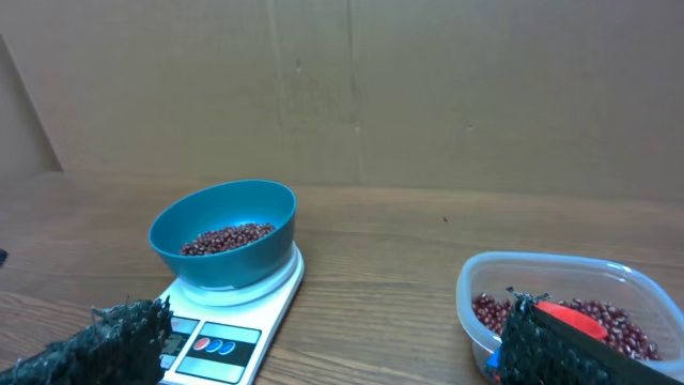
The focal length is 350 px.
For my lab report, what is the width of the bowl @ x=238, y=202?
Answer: approx. 16 cm
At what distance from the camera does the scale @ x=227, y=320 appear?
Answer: approx. 36 cm
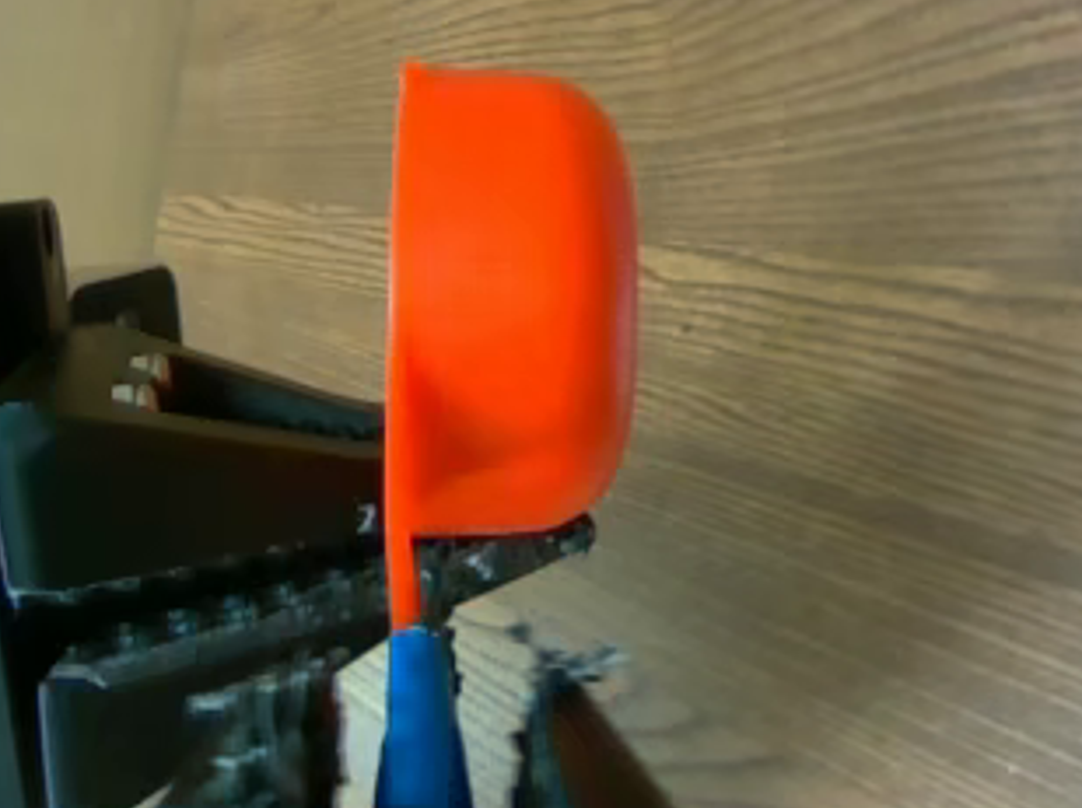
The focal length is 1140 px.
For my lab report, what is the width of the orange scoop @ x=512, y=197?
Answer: approx. 3 cm
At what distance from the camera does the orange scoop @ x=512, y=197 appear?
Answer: approx. 13 cm
